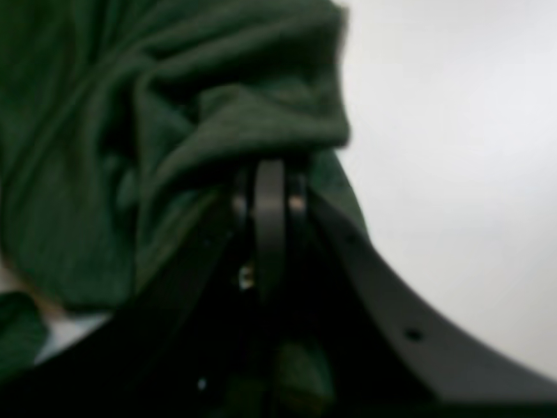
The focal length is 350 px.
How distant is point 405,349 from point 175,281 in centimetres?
4.4

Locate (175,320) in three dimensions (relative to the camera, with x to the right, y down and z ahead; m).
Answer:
(-0.018, 0.019, 0.060)

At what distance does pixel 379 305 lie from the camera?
0.063 m

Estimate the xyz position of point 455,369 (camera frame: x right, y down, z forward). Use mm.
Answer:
(25, 23, 49)

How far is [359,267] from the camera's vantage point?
0.073 meters

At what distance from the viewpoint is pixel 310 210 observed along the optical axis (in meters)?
0.095

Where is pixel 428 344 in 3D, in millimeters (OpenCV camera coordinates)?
(24, 21, 54)

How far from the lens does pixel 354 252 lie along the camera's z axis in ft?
0.257

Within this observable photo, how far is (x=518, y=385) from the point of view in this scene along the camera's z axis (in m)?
0.047

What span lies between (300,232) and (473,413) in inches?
2.32

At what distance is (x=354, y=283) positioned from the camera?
0.068 m

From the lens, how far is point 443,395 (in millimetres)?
45

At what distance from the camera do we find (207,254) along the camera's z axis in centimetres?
7.8

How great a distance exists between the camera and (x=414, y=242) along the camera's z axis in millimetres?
127
